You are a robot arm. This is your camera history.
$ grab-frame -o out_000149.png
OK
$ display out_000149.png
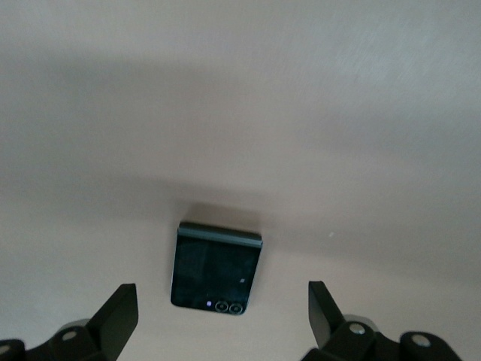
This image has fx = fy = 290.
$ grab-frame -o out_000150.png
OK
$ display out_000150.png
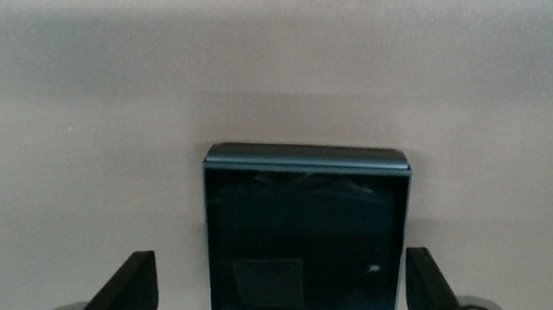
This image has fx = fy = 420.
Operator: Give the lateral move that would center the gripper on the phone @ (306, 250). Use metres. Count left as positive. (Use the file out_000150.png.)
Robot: -0.010
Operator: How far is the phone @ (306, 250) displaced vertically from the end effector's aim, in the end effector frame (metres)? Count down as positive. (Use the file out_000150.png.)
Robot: -0.010
